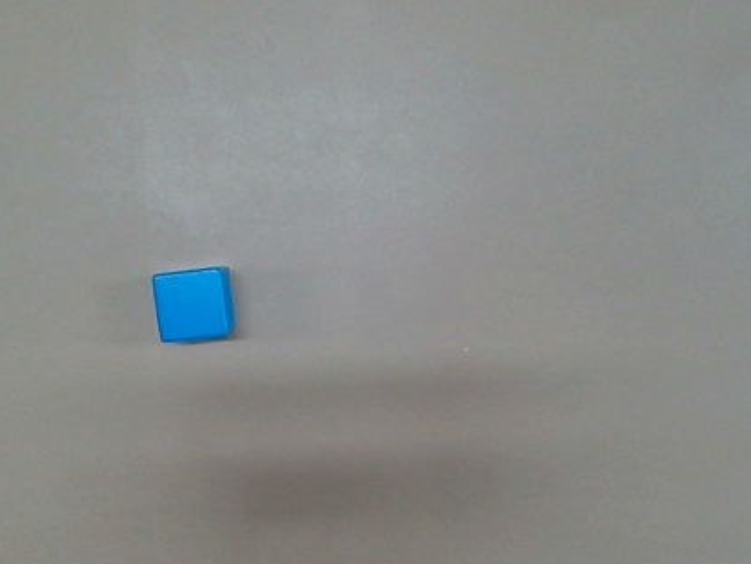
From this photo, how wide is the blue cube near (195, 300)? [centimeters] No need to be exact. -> 6 centimeters
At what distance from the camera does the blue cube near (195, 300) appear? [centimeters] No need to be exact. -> 50 centimeters
